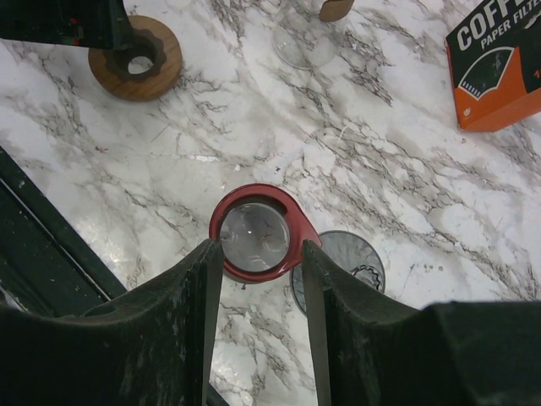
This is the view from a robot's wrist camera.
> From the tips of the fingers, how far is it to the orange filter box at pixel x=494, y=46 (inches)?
15.4 in
